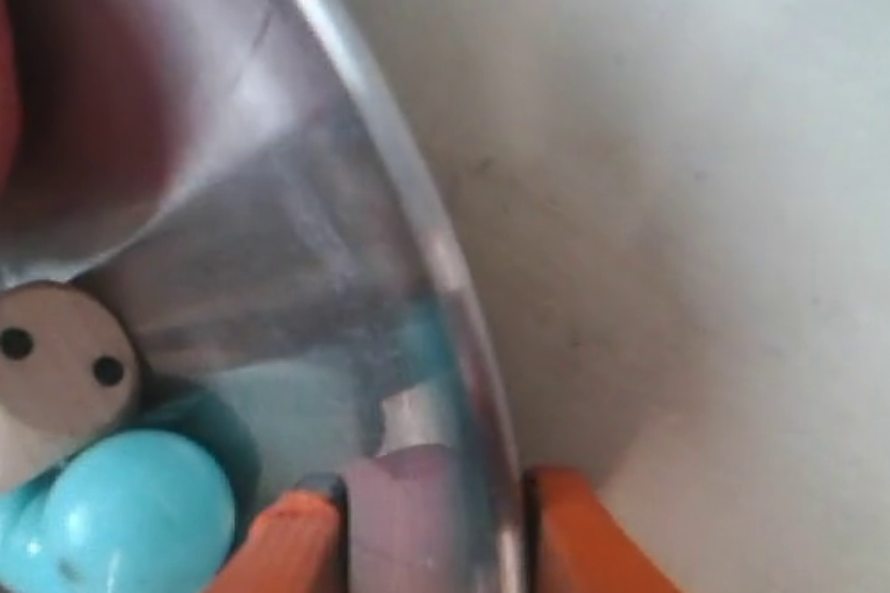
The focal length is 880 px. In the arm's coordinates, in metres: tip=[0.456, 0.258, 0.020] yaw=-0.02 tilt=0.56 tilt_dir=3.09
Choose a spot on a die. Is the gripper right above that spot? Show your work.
Die: at (24, 377)
Going straight down, the gripper lands at: (453, 524)
Gap right in the picture ≈ -0.059 m
Gap up in the picture ≈ 0.016 m
Picture right, in the arm's axes = (cos(yaw), sin(yaw)) = (cos(-0.02), sin(-0.02)) = (1.000, -0.020)
Picture up, in the arm's axes = (-sin(yaw), cos(yaw)) = (0.020, 1.000)
Move = gap right × picture right + gap up × picture up = -0.059 × (1.000, -0.020) + 0.016 × (0.020, 1.000) = (-0.059, 0.017) m
New position = tip + move = (0.456, 0.258) + (-0.059, 0.017) = (0.397, 0.275) m
Length of the move = √((-0.059)² + 0.017²) = 0.061 m
Lined up (within 0.02 m)? 0.061 ≥ 0.02, so no
